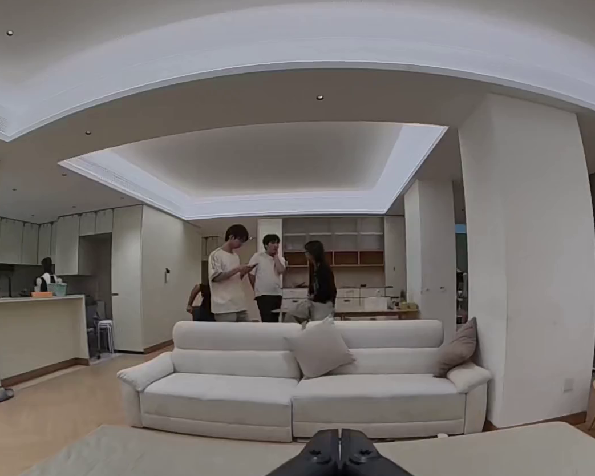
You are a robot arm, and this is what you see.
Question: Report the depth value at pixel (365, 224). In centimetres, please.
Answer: about 597.0 centimetres

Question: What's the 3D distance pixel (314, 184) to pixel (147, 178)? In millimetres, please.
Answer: about 2582 millimetres

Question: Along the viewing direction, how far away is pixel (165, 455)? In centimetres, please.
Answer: about 90.4 centimetres

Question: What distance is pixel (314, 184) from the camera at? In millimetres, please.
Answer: about 5212 millimetres

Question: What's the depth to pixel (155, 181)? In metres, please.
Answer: about 4.772 metres

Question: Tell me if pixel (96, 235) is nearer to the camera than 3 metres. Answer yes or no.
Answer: no

